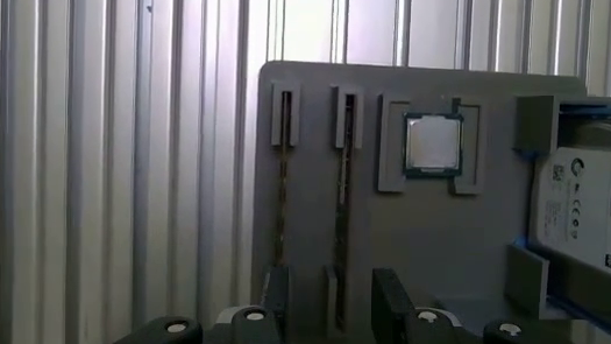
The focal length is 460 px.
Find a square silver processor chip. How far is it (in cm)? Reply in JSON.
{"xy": [433, 134], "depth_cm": 27.0}
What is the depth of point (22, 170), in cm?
27.6
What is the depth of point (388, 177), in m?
0.27
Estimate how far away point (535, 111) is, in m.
0.26
